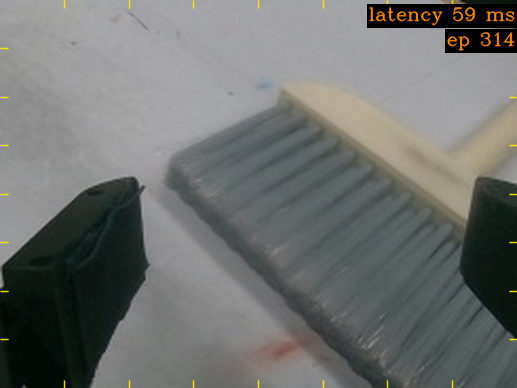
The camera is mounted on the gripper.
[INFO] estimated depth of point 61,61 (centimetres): 22.2
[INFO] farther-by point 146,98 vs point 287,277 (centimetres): 6.8
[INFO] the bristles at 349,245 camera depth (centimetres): 16.0
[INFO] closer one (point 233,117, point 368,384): point 368,384
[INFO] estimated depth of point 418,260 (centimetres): 16.1
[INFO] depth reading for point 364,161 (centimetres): 19.0
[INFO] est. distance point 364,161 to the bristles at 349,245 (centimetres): 4.5
